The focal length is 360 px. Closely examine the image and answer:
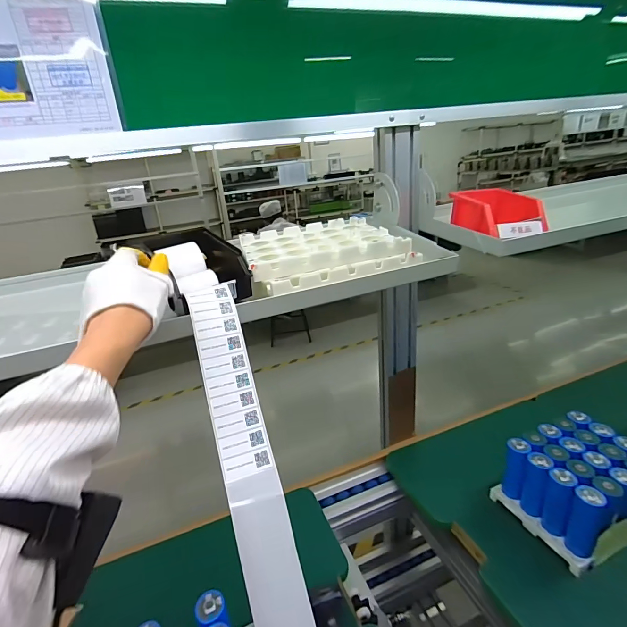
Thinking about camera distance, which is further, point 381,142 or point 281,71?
point 281,71

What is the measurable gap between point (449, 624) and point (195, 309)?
116.1 cm

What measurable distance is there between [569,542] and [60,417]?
822 millimetres

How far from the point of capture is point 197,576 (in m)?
0.707

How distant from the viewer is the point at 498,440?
2.716 ft

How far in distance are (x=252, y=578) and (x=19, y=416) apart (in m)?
0.251

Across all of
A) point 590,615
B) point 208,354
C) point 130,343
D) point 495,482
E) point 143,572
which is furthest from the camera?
point 495,482

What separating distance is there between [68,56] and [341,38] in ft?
4.161

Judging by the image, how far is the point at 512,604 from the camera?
625mm

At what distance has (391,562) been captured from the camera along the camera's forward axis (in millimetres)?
1105

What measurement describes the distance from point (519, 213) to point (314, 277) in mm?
440

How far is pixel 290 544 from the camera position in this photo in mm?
359

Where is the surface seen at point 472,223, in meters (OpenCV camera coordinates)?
(0.286, -0.166, 0.667)

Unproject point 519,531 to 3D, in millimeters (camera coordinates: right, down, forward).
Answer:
(388, 412, 727)

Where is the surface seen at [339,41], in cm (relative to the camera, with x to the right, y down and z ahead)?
(9.8, -108.0, 138.4)

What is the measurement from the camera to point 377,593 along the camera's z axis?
3.684ft

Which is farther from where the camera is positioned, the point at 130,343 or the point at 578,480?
the point at 578,480

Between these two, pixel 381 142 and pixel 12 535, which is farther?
pixel 381 142

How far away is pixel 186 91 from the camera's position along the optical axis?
1285mm

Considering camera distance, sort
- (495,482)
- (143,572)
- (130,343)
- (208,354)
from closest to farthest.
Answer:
1. (130,343)
2. (208,354)
3. (143,572)
4. (495,482)

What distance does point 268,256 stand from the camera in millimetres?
553

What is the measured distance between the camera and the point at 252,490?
14.57 inches

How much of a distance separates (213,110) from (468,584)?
5.417ft
